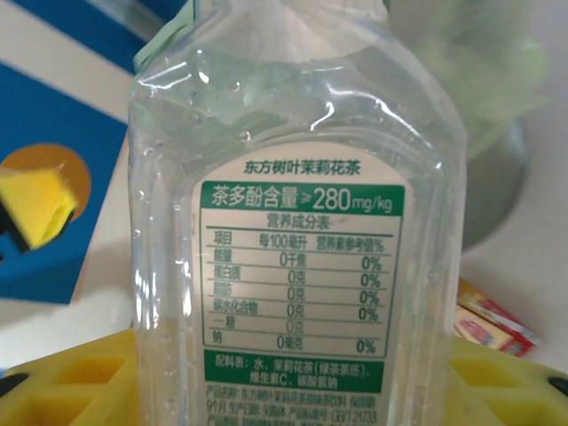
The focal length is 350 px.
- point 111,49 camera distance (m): 0.761
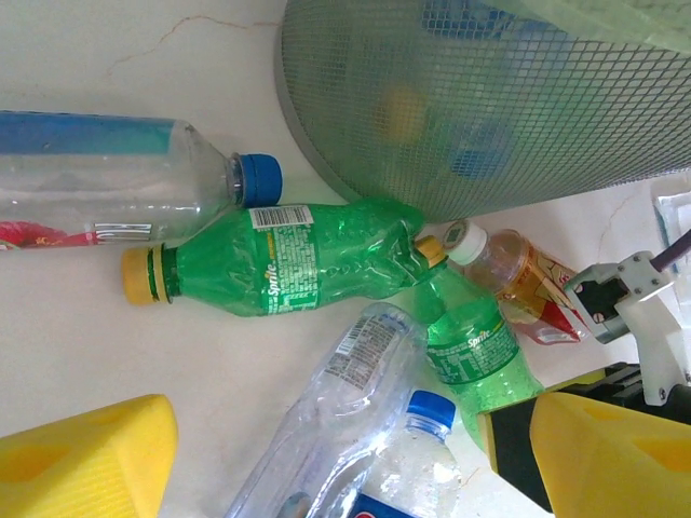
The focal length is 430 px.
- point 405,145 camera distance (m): 0.217
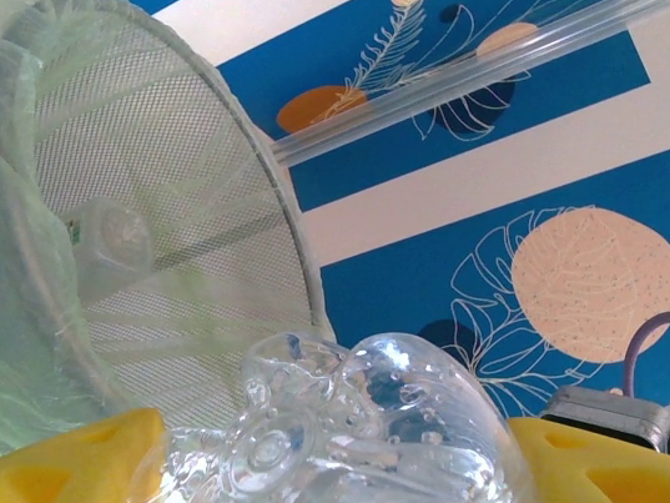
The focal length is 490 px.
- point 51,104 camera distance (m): 0.295
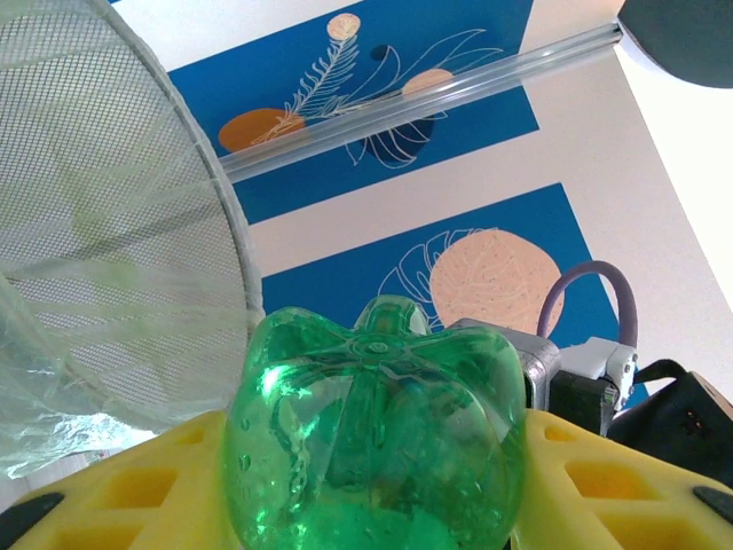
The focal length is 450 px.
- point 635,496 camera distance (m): 0.070
